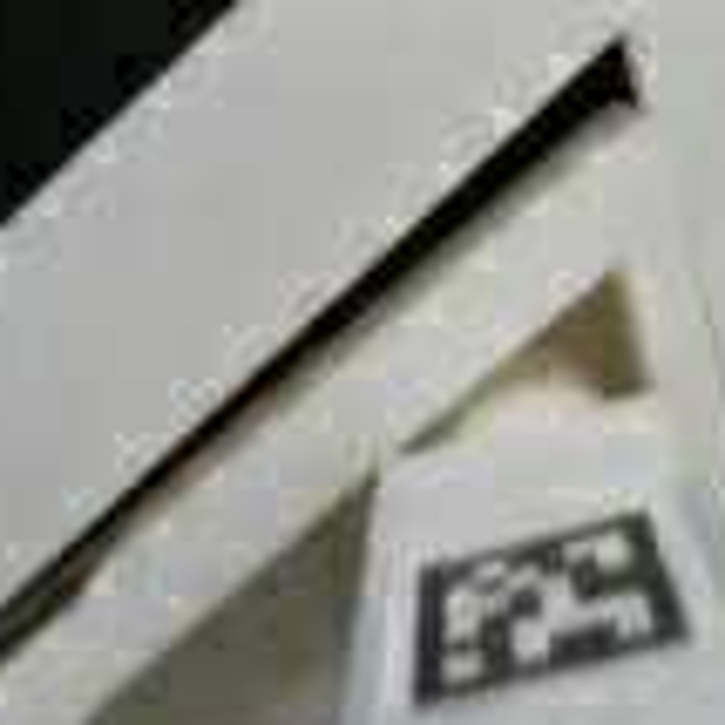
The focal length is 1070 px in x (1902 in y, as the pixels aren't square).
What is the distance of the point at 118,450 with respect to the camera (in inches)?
4.83

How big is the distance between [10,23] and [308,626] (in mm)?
63

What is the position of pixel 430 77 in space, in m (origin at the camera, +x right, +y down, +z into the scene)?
(0.007, -0.017, 0.112)

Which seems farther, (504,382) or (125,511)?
(125,511)

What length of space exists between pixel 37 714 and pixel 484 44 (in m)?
0.07

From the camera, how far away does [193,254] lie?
0.12 meters

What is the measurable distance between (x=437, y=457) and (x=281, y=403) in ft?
0.07

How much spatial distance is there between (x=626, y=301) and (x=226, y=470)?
4.4cm

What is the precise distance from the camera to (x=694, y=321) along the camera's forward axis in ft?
0.36

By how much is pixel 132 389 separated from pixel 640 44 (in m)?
0.06

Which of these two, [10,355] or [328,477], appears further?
[10,355]

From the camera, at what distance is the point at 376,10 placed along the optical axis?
0.11m

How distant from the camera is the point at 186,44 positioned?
0.472ft

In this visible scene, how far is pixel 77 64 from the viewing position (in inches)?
5.76

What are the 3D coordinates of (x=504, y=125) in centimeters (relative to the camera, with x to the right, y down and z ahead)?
(1.5, -1.4, 11.2)

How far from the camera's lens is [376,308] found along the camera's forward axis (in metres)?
0.11

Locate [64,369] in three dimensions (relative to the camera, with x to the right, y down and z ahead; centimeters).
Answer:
(-3.2, 0.0, 12.3)

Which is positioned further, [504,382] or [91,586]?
[91,586]

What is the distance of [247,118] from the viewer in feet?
0.38

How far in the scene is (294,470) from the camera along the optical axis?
4.25 inches

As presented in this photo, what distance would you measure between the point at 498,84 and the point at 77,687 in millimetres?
60
